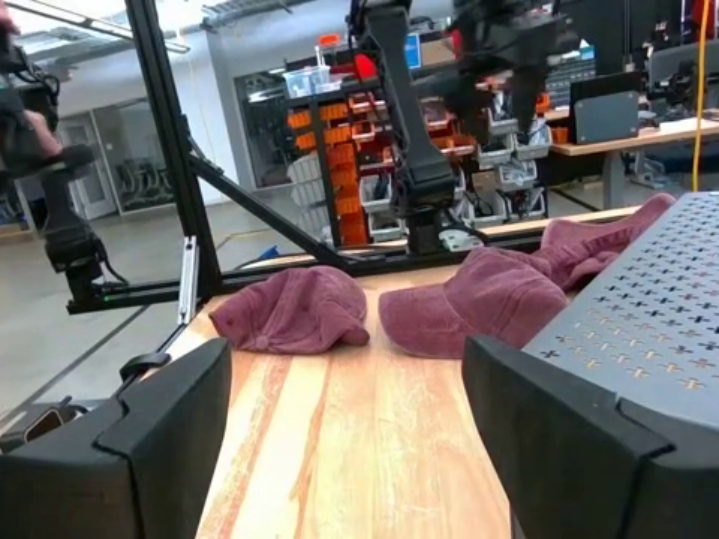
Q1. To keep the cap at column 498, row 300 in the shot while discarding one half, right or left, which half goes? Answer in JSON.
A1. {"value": "left"}

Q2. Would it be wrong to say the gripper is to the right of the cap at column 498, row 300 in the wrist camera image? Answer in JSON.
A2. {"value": "yes"}

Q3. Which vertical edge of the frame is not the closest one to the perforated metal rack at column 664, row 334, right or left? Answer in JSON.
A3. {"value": "left"}

